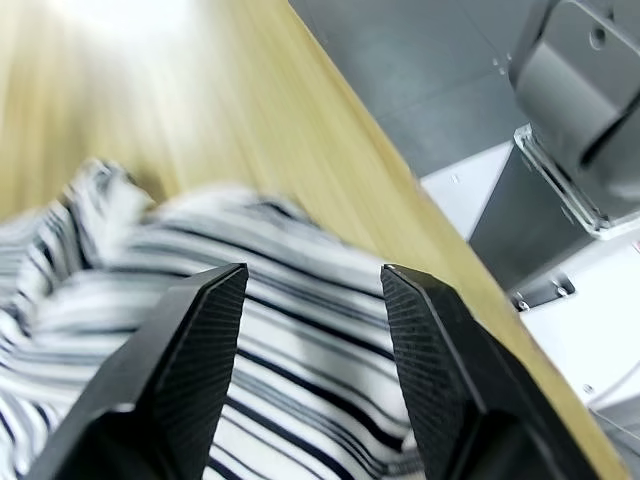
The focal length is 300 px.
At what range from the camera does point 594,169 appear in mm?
162

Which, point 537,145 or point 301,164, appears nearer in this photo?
point 301,164

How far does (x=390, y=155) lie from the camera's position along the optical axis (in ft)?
0.554

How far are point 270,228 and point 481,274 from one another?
0.343 feet

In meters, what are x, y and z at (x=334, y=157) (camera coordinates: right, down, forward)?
(0.007, -0.057, 0.174)

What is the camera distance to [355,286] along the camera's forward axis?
0.140 metres

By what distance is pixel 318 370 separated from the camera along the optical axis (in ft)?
0.421

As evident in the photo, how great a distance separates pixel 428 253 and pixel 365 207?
1.55 inches

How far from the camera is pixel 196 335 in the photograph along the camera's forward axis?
0.066 m

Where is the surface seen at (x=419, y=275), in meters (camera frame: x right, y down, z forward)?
(0.026, 0.005, 0.082)

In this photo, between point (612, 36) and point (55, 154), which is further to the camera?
point (55, 154)

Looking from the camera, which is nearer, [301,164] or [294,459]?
[294,459]

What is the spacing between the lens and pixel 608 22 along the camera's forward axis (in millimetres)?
121

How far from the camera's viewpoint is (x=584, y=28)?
131 millimetres

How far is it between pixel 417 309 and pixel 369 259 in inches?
2.87

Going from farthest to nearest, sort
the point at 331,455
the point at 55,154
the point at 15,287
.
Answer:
the point at 55,154 > the point at 15,287 > the point at 331,455

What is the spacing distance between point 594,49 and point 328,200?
0.446 ft

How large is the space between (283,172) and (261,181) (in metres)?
0.014

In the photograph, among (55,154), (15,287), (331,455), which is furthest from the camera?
(55,154)

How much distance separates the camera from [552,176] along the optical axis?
25.8 cm

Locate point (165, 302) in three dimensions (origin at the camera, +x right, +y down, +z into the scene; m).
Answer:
(-0.036, 0.011, 0.070)

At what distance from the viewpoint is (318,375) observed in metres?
0.128

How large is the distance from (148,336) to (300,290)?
3.41 inches
